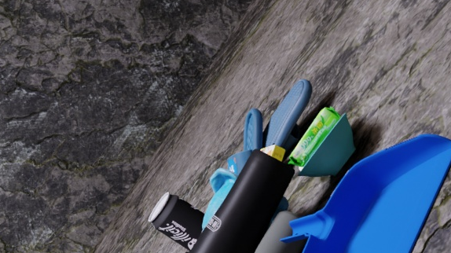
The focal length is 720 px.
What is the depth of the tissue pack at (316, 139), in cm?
116.8
